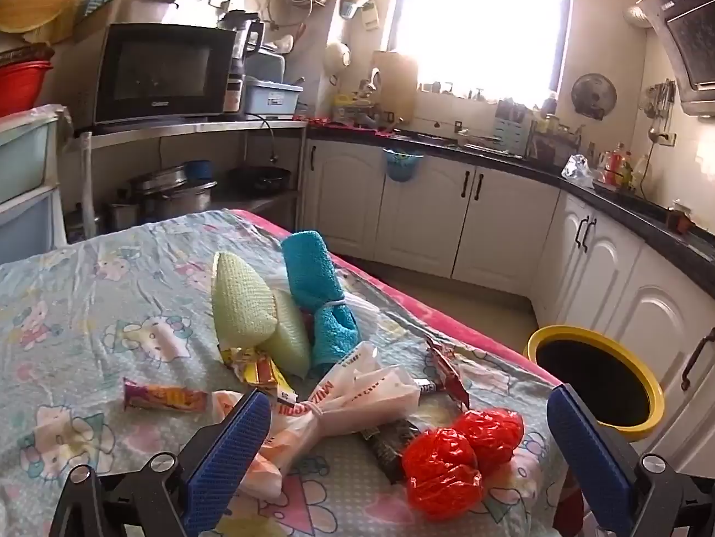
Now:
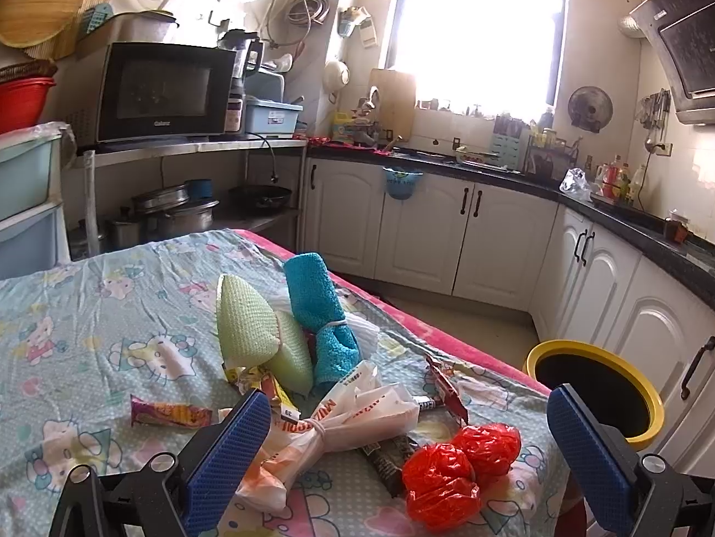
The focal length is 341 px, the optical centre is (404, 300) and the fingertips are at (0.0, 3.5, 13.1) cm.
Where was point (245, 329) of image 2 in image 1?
[240, 308]
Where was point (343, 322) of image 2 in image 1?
[342, 301]
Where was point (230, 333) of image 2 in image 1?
[225, 312]
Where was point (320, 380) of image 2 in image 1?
[317, 361]
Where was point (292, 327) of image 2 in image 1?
[290, 306]
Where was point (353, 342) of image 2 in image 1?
[352, 323]
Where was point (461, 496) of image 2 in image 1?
[463, 484]
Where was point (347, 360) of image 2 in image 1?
[346, 341]
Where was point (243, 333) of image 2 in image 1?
[239, 312]
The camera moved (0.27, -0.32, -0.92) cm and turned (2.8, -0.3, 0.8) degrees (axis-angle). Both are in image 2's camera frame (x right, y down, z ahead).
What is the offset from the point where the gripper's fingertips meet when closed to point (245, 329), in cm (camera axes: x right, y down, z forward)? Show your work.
Match in image 1: (240, 308)
Lens distortion: small
Corrected for the turn = (240, 308) rotated by (-2.8, 0.3, -0.8) degrees = (242, 327)
Disparity in x = 242 − 245 = -3 px, too small to triangulate
Depth ≈ 23.7 cm
Right of the camera ≈ -12.0 cm
Down from the camera ≈ 2.2 cm
From the fingertips = (right, down, depth) − fingertips = (-12.0, 2.2, 23.7) − (0.0, 3.5, 13.1) = (-12.0, -1.3, 10.6) cm
Between the fingers? no
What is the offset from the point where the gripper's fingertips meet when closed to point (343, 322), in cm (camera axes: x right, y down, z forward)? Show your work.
Match in image 1: (342, 301)
Lens distortion: small
Corrected for the turn = (342, 301) rotated by (-2.8, 0.3, -0.8) degrees = (344, 319)
Disparity in y = 319 − 322 = -3 px, too small to triangulate
Depth ≈ 34.5 cm
Right of the camera = (x − centre x) × depth / focal length = (343 − 404) × 34.5 / 341 = -6.2 cm
Down from the camera = (y − centre y) × depth / focal length = (322 − 300) × 34.5 / 341 = 2.2 cm
From the fingertips = (right, down, depth) − fingertips = (-6.2, 2.2, 34.5) − (0.0, 3.5, 13.1) = (-6.2, -1.3, 21.4) cm
Between the fingers? no
